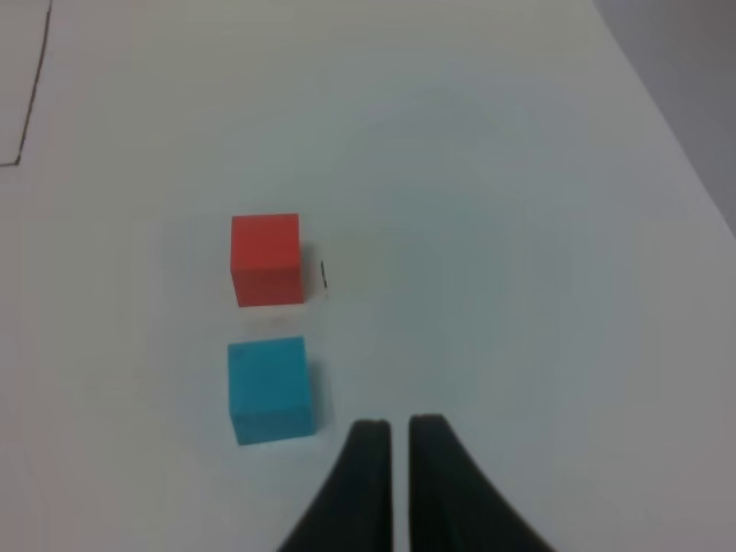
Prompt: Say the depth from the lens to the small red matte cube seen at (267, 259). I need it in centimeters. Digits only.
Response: 39.1

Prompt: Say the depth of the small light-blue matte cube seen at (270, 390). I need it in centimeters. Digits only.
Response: 34.6

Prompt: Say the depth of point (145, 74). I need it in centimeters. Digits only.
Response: 55.5

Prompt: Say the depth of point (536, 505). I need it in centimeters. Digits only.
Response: 34.5

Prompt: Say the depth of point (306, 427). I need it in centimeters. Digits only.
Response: 36.0

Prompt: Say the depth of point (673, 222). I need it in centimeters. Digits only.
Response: 46.1

